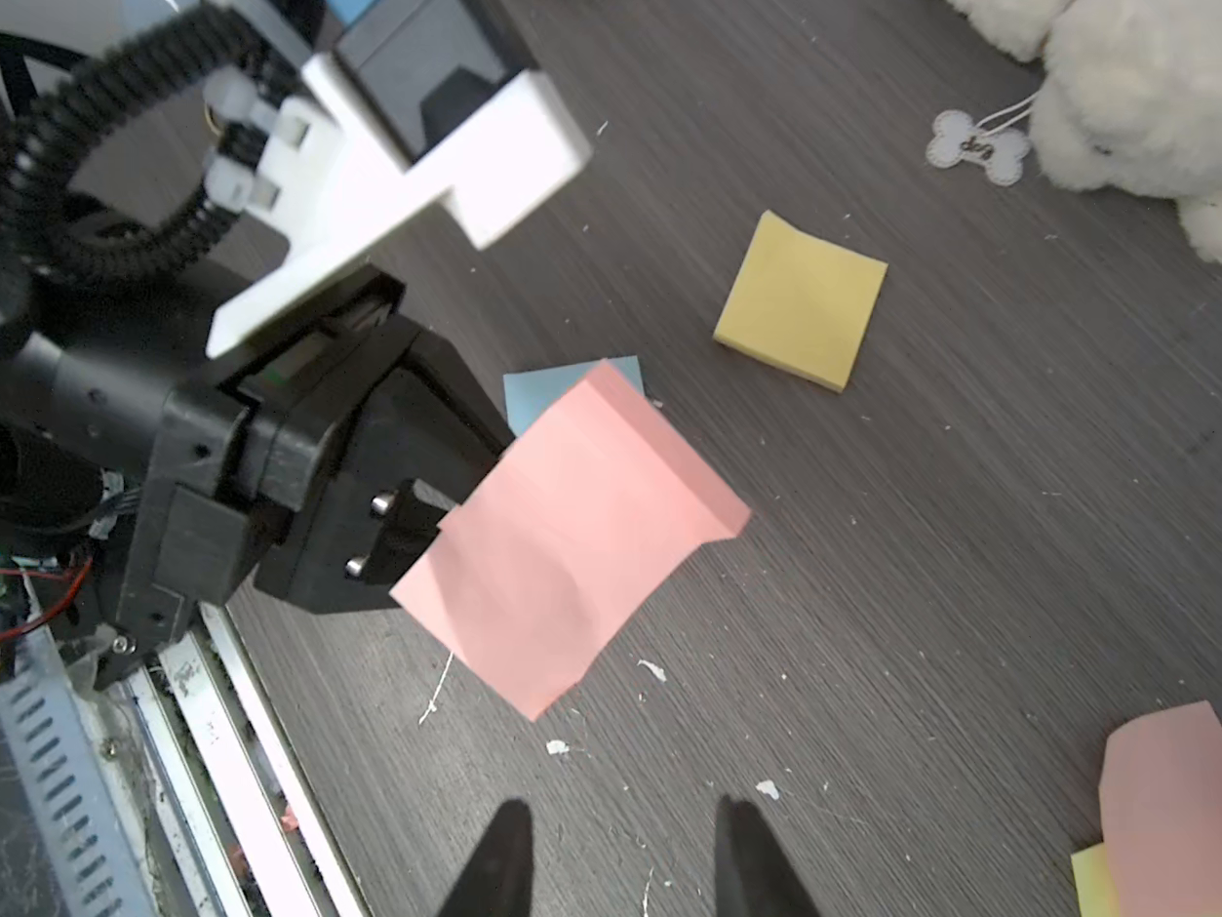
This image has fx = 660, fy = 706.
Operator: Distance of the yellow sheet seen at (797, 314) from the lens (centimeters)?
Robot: 36.2 cm
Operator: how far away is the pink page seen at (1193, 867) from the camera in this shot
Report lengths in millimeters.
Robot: 274 mm
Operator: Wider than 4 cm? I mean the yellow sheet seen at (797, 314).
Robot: yes
